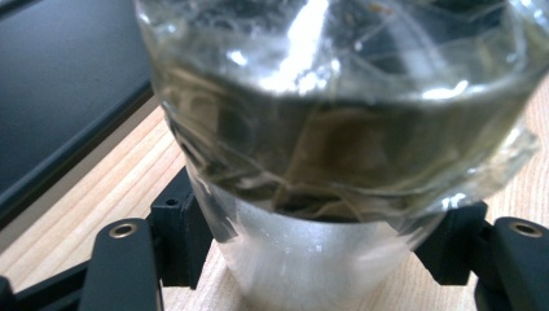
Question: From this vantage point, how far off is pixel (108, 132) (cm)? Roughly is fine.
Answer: 16

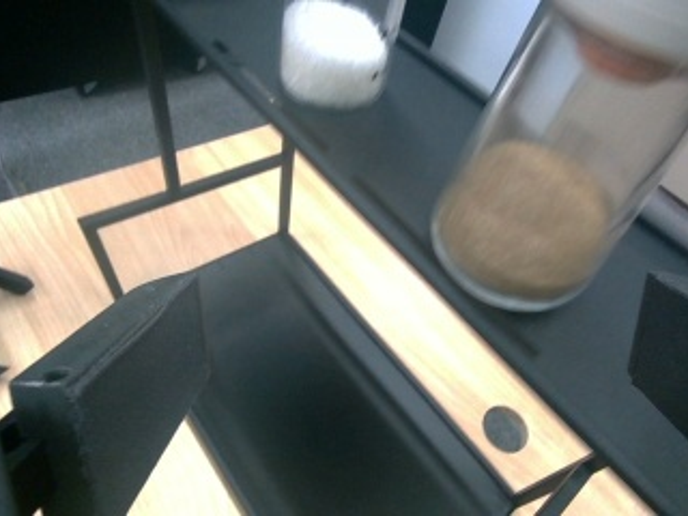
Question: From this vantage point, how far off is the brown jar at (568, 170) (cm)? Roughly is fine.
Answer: 16

